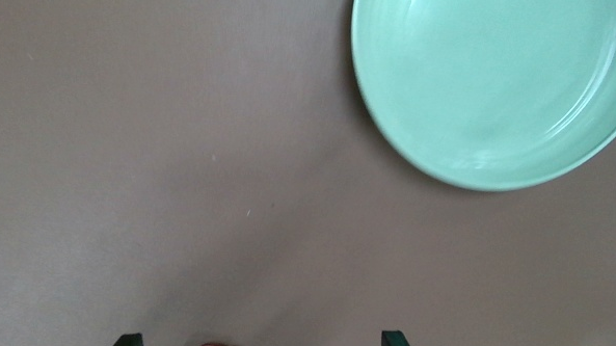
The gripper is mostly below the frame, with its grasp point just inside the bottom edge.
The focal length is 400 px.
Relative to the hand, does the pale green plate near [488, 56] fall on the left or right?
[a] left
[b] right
b
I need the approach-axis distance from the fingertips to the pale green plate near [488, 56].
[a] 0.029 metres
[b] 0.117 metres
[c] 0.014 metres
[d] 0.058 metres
b
